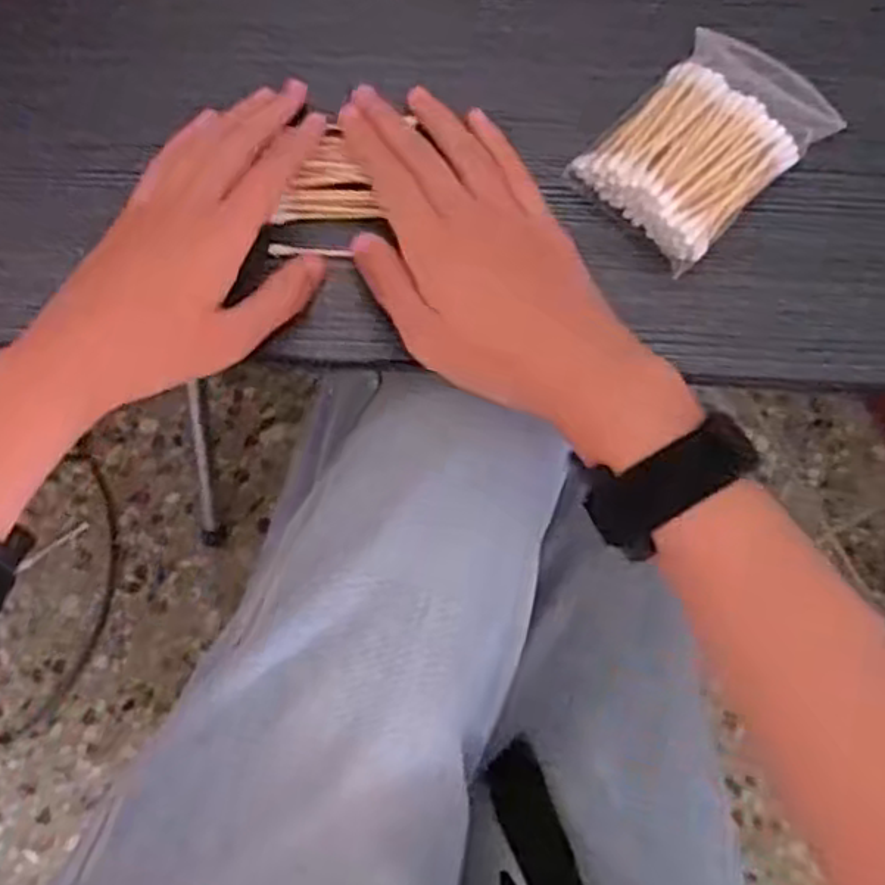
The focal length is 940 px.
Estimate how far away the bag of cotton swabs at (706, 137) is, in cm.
40.5
